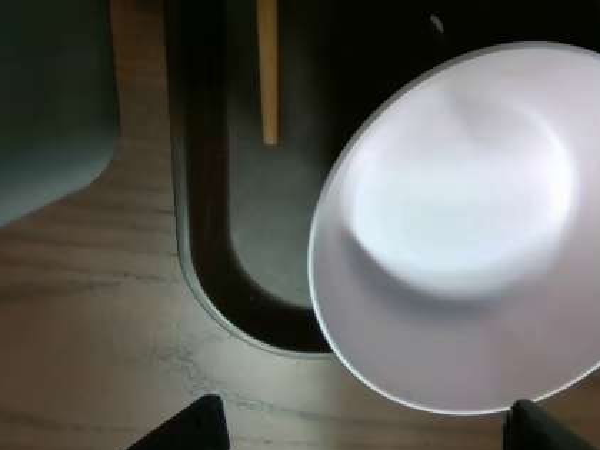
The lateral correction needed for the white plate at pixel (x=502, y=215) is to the right.
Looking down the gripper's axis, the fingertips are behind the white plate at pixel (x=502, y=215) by 101 millimetres.
